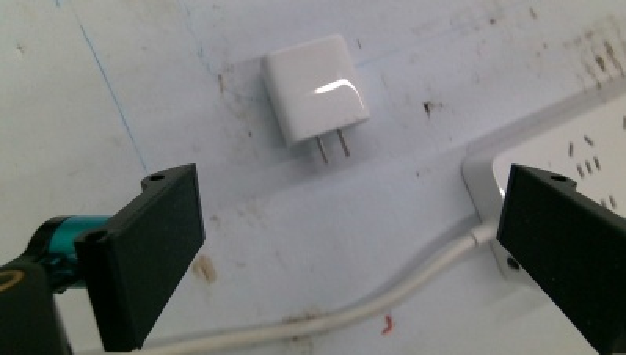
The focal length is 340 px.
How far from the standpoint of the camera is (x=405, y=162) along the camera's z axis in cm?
21.0

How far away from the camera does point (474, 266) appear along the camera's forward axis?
0.21m

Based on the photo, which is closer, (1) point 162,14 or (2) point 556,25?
(1) point 162,14

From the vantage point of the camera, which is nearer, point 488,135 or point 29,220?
point 29,220

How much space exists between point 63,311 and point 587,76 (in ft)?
1.16

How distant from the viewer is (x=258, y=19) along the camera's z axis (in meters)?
0.20

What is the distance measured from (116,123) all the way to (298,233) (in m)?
0.12

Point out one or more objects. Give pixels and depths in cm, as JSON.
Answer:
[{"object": "white charger plug", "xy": [314, 88], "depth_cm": 17.6}]

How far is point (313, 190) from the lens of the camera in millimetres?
201

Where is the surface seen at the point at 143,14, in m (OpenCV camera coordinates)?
(-0.095, -0.091, 0.191)

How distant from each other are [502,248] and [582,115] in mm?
92

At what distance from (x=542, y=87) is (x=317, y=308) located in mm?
207

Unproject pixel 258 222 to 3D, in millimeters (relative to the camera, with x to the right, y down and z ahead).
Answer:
(-31, 26, 196)

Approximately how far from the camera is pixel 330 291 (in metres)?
0.20

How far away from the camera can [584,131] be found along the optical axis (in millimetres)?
197

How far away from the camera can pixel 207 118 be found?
0.19 meters

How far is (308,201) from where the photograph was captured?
20.0 centimetres

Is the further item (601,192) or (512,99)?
(512,99)
